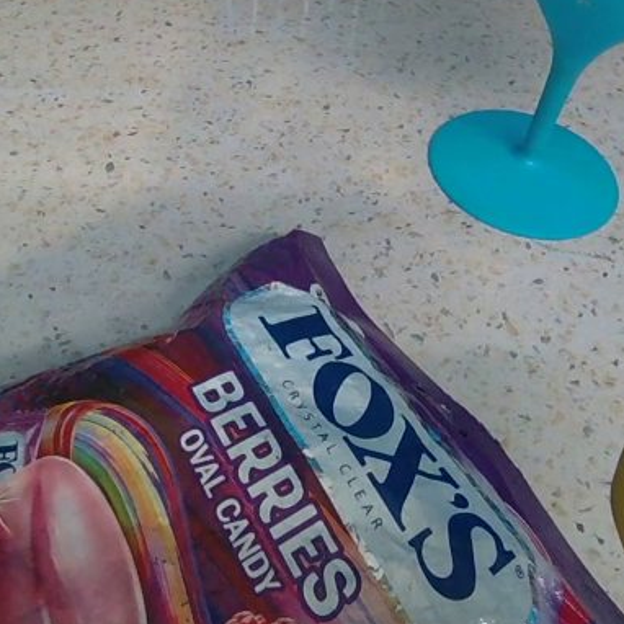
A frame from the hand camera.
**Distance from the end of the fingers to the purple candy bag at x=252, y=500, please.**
1.7 in.

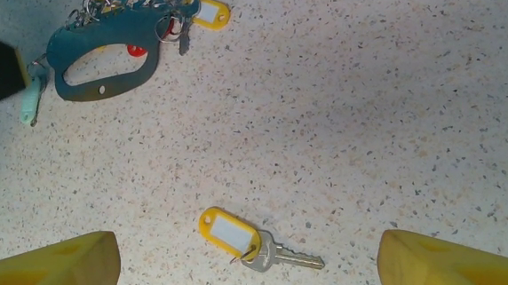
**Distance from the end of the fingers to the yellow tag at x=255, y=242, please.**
5.6 in.

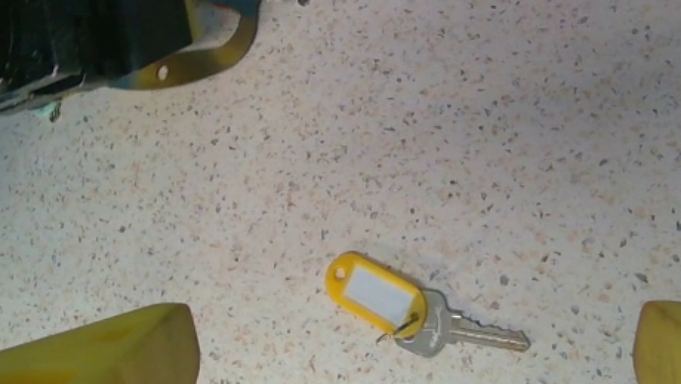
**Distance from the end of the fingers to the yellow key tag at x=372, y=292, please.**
6.0 in.

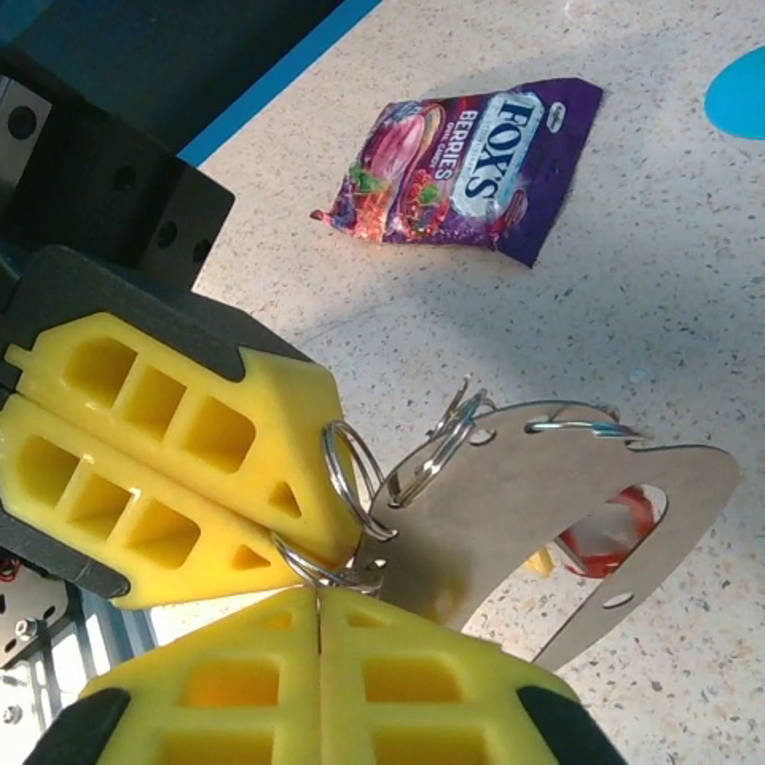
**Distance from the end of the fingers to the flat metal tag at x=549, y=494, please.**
1.8 in.

